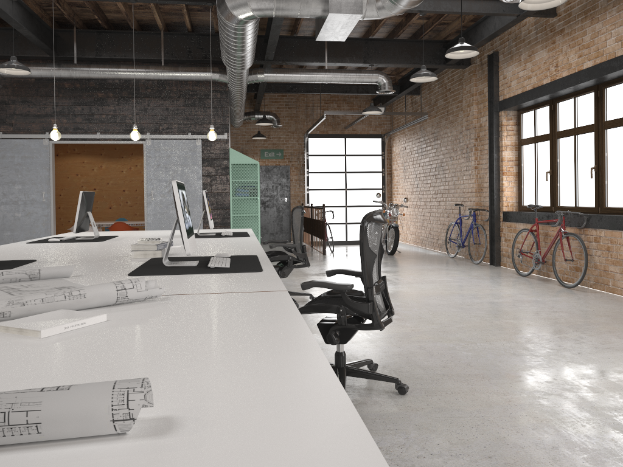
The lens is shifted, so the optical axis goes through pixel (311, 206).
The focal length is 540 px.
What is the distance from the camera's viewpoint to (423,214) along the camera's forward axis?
12.5 m

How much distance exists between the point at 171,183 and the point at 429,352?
6.54 meters

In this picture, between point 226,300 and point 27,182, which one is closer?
point 226,300

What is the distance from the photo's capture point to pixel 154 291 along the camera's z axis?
6.58ft

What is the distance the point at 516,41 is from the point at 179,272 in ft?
24.1

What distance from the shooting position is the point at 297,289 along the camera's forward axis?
22.7 ft

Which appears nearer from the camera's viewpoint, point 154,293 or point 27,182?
point 154,293

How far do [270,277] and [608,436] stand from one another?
1.77 m

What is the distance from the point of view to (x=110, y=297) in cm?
191

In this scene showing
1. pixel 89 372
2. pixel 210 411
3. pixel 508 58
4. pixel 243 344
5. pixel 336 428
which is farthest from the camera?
pixel 508 58

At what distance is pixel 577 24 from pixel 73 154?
12.0 m

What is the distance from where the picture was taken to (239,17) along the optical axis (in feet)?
18.1

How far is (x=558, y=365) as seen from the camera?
364 cm

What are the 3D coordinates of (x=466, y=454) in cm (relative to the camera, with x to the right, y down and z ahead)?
(69, 111, 240)

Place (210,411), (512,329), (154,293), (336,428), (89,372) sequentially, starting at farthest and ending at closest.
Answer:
(512,329) → (154,293) → (89,372) → (210,411) → (336,428)

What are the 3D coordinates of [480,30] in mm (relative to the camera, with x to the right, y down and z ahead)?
(2663, -2760, 8469)

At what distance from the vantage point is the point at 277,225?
48.2 ft

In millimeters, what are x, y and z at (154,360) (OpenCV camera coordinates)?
(-366, 362, 1260)

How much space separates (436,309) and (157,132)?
602cm

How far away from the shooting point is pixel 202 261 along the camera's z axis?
326 centimetres

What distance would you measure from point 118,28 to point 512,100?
22.4 ft

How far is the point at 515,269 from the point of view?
7946 mm
